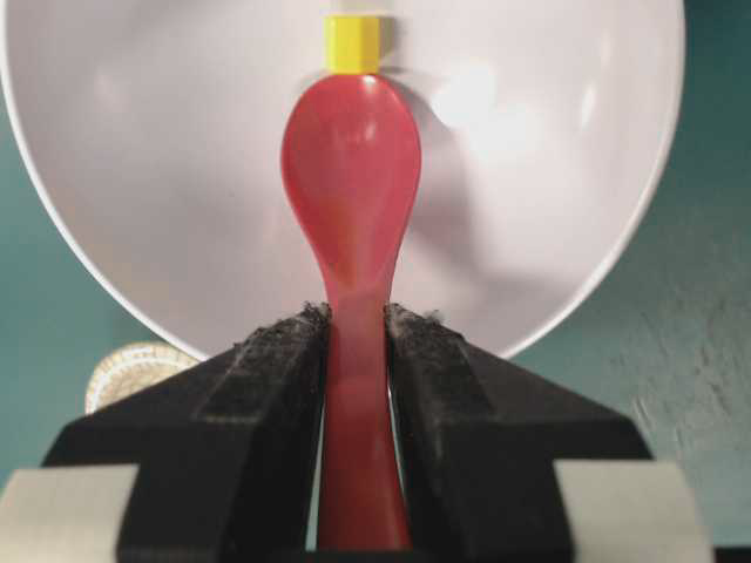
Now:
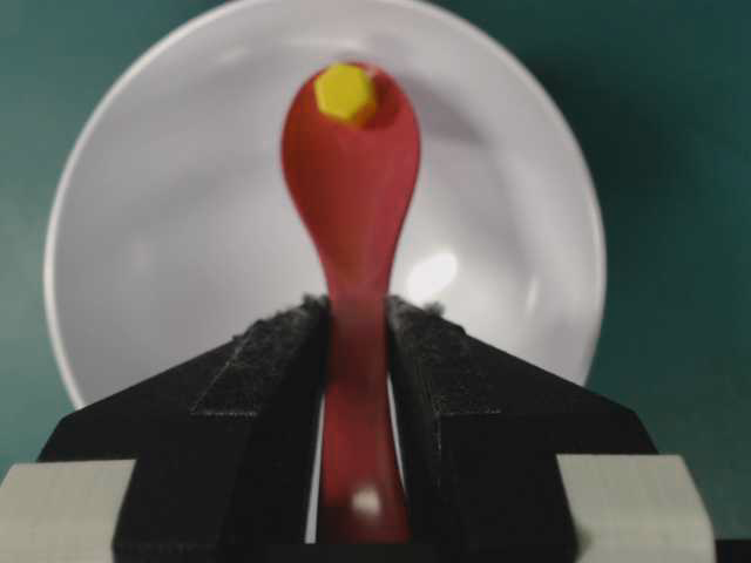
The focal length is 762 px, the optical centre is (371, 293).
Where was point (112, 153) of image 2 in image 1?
out of view
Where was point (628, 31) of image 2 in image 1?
out of view
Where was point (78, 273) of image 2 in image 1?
[26, 51]
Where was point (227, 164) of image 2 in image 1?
out of view
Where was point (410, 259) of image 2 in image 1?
[435, 32]
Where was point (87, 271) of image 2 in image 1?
[38, 46]
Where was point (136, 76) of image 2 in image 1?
out of view
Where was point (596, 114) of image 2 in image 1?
out of view
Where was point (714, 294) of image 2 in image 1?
out of view
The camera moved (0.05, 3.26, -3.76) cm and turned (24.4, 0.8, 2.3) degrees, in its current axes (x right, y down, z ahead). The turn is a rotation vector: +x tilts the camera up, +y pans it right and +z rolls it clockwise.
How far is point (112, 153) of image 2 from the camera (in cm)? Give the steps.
Match in image 1: out of view, so can't triangulate
Depth ≈ 23.8 cm
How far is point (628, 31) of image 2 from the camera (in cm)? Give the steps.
Match in image 1: out of view, so can't triangulate
Depth ≈ 26.3 cm
